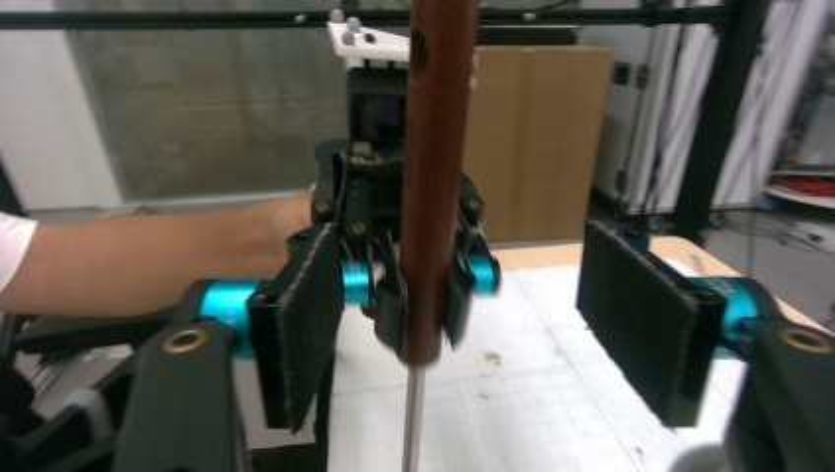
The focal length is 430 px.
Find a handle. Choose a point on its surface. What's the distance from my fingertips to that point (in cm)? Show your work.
Where the fingertips would meet: at (450, 260), depth ≈ 11.2 cm
Handle: at (434, 177), depth ≈ 12.8 cm
Ahead = object depth - fingertip depth = 12.8 - 11.2 = 1.6 cm
Right of the fingertips ≈ -0.4 cm
Down from the fingertips ≈ -2.4 cm
Total distance = √(ahead² + right² + down²) = √(1.6² + (-0.4)² + (-2.4)²) = 2.9 cm
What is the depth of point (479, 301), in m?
0.56
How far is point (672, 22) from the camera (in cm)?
117.8
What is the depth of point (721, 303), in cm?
6.2
